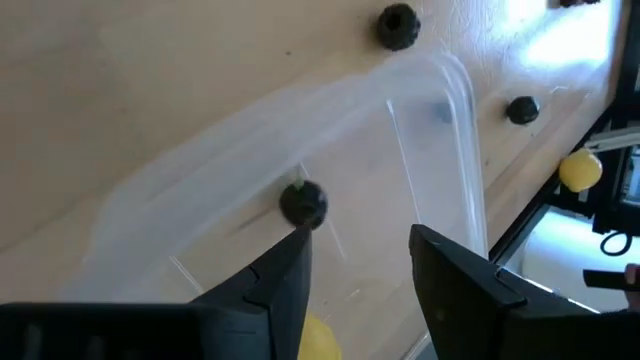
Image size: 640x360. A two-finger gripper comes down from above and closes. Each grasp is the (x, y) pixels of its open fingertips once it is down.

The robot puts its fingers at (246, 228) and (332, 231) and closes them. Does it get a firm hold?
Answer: No

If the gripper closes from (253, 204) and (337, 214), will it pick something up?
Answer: Yes

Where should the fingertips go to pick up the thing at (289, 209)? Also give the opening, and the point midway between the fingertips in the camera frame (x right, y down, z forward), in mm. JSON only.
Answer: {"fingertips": [[263, 188], [336, 210]], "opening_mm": 53, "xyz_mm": [-11, 9, 179]}

